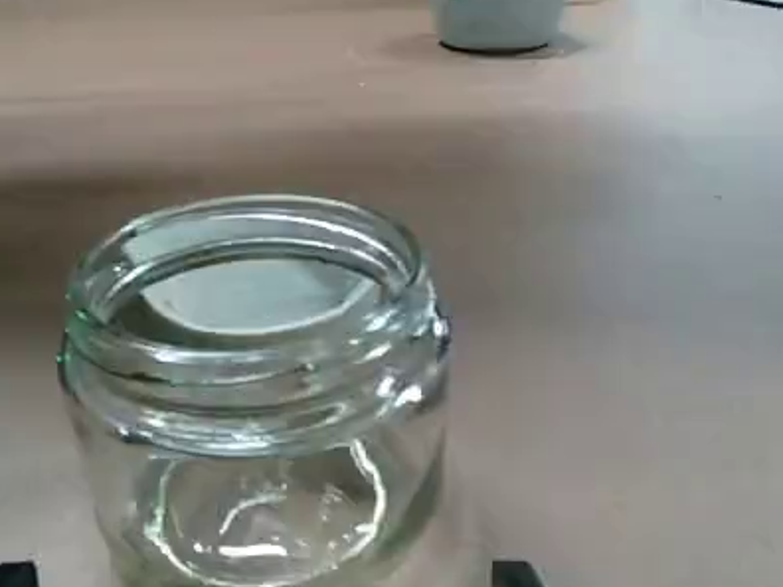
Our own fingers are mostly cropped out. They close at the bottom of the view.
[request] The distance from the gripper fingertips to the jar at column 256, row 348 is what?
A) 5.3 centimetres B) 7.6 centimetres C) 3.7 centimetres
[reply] A) 5.3 centimetres
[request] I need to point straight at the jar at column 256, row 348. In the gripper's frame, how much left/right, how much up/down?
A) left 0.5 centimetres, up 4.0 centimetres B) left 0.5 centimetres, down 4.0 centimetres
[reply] A) left 0.5 centimetres, up 4.0 centimetres
